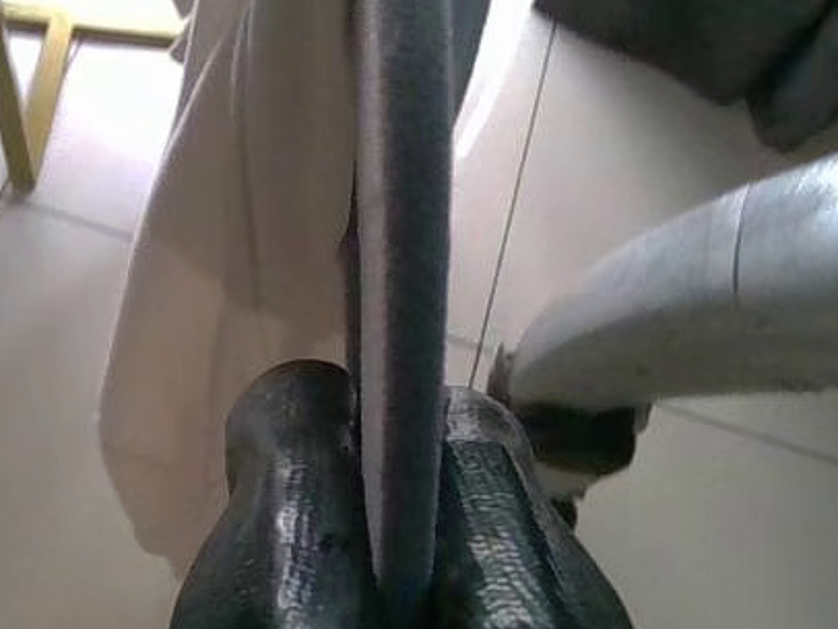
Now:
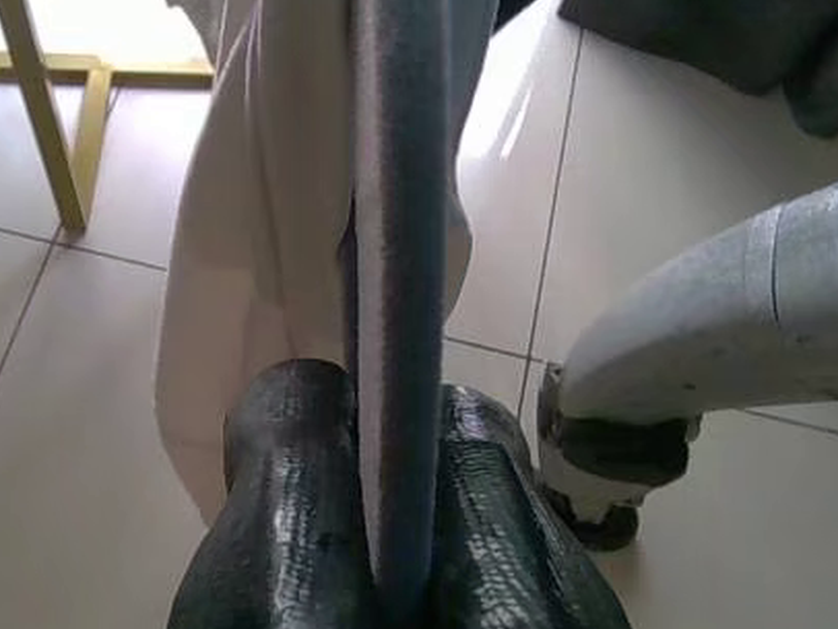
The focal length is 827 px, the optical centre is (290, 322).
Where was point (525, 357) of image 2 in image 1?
[476, 345]
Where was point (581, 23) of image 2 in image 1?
[554, 18]
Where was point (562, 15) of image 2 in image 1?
[537, 8]
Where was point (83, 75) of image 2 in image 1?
[42, 26]
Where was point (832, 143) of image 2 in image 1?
[790, 157]
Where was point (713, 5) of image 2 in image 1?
[685, 10]
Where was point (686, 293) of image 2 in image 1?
[647, 274]
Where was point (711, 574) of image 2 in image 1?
[645, 574]
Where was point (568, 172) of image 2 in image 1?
[531, 165]
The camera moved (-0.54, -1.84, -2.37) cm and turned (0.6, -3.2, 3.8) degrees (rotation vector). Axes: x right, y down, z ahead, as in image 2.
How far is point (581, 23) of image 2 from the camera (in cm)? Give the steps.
Match in image 1: (554, 18)
Lens distortion: small
Corrected for the turn = (554, 18) rotated by (-0.6, 3.2, -3.8) degrees = (584, 4)
Disparity in y = 4 - 23 = -19 px
Pixels from centre = 4 - 322 = -318 px
Depth = (focal length * move down - pixels from centre * move ahead) / disparity = (827 * (-1.84) - (-318) * (-2.37)) / (-19) = (-1521.68 - 753.66) / (-19) = -2275.34 / (-19) = 119.8 cm
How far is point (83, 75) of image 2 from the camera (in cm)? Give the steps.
Match in image 1: (42, 26)
Lens distortion: small
Corrected for the turn = (42, 26) rotated by (-0.6, 3.2, -3.8) degrees = (74, 55)
Disparity in y = 55 - 75 = -20 px
Pixels from centre = 55 - 322 = -267 px
Depth = (focal length * move down - pixels from centre * move ahead) / disparity = (827 * (-1.84) - (-267) * (-2.37)) / (-20) = (-1521.68 - 632.79) / (-20) = -2154.47 / (-20) = 107.7 cm
